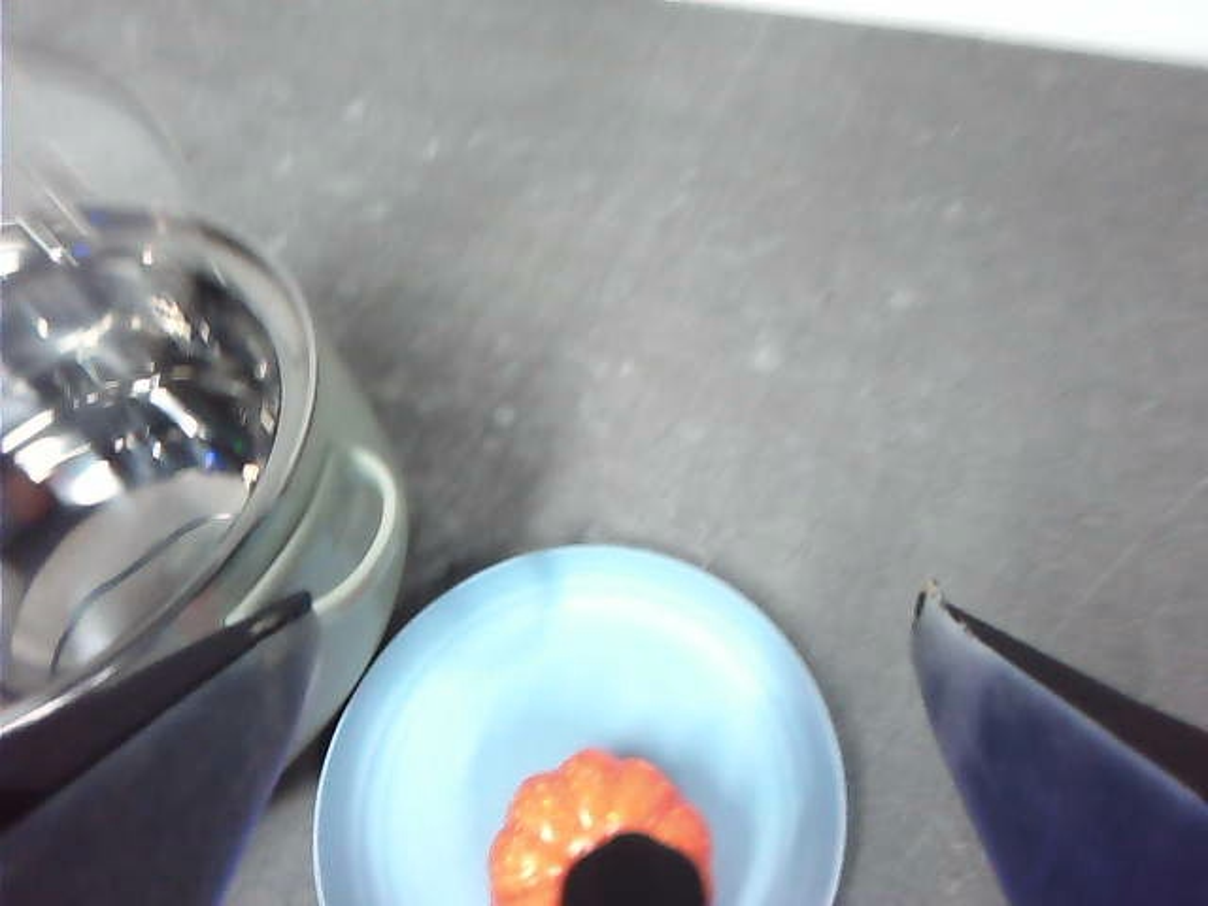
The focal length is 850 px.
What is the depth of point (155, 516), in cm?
42.4
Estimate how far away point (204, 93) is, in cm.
65.6
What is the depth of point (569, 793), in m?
0.291
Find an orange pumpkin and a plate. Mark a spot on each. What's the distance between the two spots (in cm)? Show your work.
Orange pumpkin: pixel (601, 797), depth ~ 28.9 cm
Plate: pixel (569, 650), depth ~ 37.5 cm
Difference in the image plane ~ 3.3 cm
Depth difference = 37.5 - 28.9 = 8.6 cm
Distance = sqrt(difference in the image plane**2 + depth difference**2) = sqrt(3.3**2 + 8.6**2) = 9.2 cm
